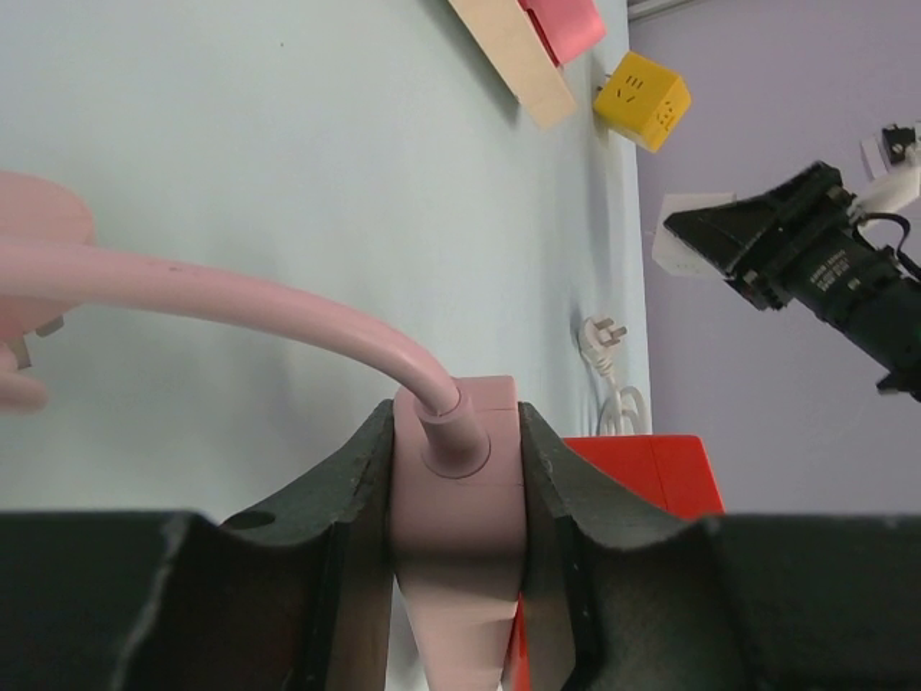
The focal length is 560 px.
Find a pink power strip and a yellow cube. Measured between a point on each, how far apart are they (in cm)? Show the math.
Pink power strip: pixel (458, 490), depth ≈ 11.0 cm
Yellow cube: pixel (642, 101), depth ≈ 50.9 cm
Offset across the image ≈ 30.2 cm
Depth offset = 50.9 - 11.0 = 39.9 cm
Distance = √(offset across the image² + depth offset²) = √(30.2² + 39.9²) = 50.0 cm
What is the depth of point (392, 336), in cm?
8.9
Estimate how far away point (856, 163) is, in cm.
59.7
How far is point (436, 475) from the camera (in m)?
0.11
